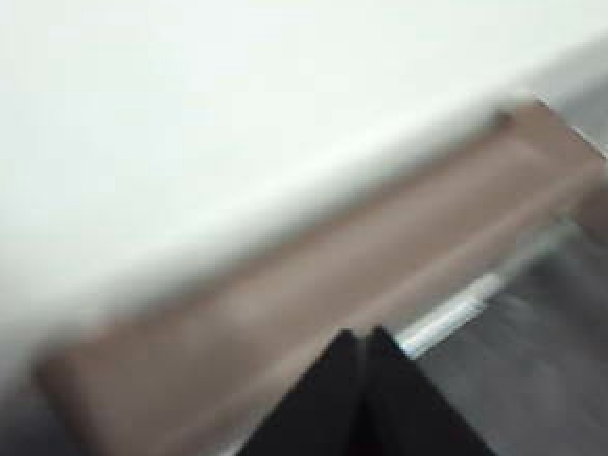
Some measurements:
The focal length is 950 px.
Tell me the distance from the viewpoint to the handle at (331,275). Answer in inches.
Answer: 7.3 in
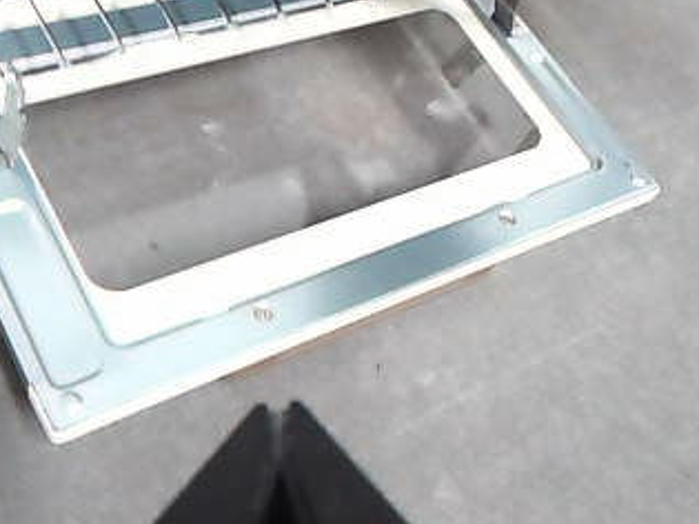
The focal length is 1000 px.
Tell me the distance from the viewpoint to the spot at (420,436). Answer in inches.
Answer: 16.0 in
